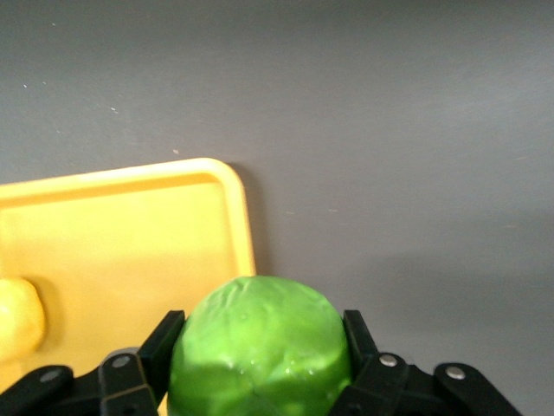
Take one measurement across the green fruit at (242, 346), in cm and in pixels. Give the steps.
Actual size ≈ 6.5 cm
Opposite edges: (175, 346), (347, 346)
Size in the image = 347 − 175 = 172 px
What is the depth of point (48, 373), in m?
0.102
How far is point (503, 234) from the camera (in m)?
0.317
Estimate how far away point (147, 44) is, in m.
0.339
